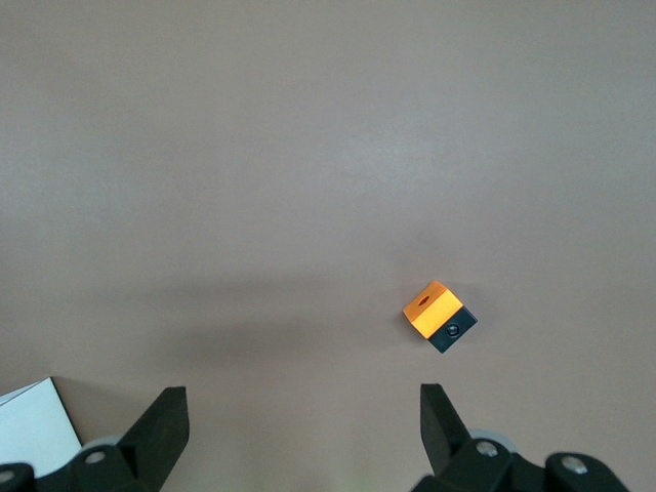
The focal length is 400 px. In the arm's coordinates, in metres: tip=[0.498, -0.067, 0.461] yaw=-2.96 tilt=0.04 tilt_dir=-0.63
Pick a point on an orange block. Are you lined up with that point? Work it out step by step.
Orange block: at (438, 317)
Going straight down, the gripper lands at: (329, 260)
Gap right in the image: about 0.153 m
Gap up in the image: about -0.074 m
Image right, in the arm's axes = (cos(yaw), sin(yaw)) = (cos(-2.96), sin(-2.96)) = (-0.984, -0.181)
Image up, in the arm's axes = (-sin(yaw), cos(yaw)) = (0.181, -0.984)
Move = gap right * image right + gap up * image up = 0.153 * (-0.984, -0.181) + (-0.074) * (0.181, -0.984) = (-0.164, 0.045) m
Target = tip + move = (0.498, -0.067) + (-0.164, 0.045) = (0.334, -0.022) m
Length of the move = sqrt((-0.164)^2 + 0.045^2) = 0.170 m
Lined up (within 0.02 m)? 0.170 >= 0.02, so no
